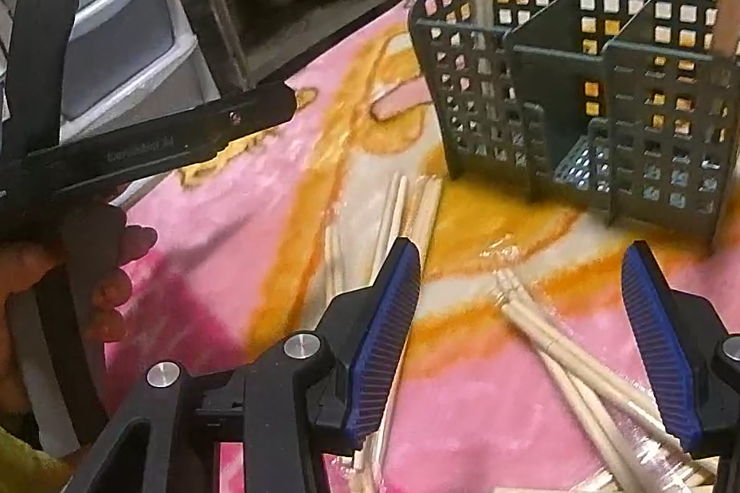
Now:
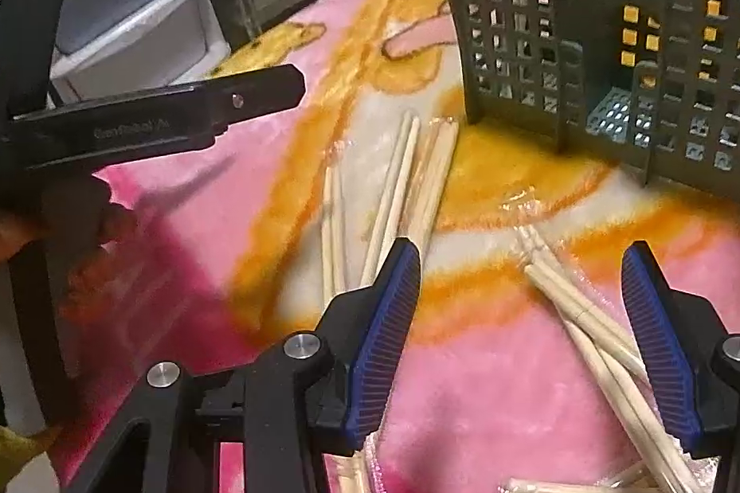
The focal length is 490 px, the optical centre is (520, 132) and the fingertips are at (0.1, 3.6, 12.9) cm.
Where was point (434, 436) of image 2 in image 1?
[430, 455]
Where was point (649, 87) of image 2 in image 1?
[603, 140]
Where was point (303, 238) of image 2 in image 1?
[309, 291]
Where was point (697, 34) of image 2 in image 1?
[640, 91]
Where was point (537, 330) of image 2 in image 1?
[516, 360]
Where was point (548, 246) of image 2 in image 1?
[524, 287]
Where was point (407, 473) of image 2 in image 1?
[408, 487]
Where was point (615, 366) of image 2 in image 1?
[583, 389]
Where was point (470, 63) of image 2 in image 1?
[447, 125]
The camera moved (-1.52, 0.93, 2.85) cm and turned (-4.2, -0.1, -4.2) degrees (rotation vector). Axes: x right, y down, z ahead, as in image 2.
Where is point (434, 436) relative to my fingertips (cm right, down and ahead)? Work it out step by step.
Match in image 1: (430, 455)
Lens distortion: too large to triangulate
Estimated depth ≈ 15.0 cm
Right of the camera ≈ -3.1 cm
Down from the camera ≈ 11.0 cm
Offset = (right, down, depth) − fingertips = (-3.1, 11.0, 15.0) − (0.1, 3.6, 12.9) = (-3.2, 7.4, 2.1) cm
If I closed now, would that point be between the fingertips? no
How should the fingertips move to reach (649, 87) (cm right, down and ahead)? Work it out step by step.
Match in image 1: (603, 140)
Lens distortion: small
Without the rotation = (603, 140) rotated by (4.2, 0.1, 4.2) degrees = (604, 110)
Shift in x = 604 − 649 = -45 px
Pixels from centre = 604 − 520 = 84 px
Depth = (focal length × move right − pixels from centre × move ahead) ÷ shift = (490 × (-1.52) − 84 × 2.85) ÷ (-45) = (-744.8 − 239.4) ÷ (-45) = -984.2 ÷ (-45) = 21.9 cm
Right of the camera ≈ 5.9 cm
Down from the camera ≈ -2.1 cm
Offset = (right, down, depth) − fingertips = (5.9, -2.1, 21.9) − (0.1, 3.6, 12.9) = (5.8, -5.7, 9.0) cm
If I closed now, would that point be between the fingertips? no
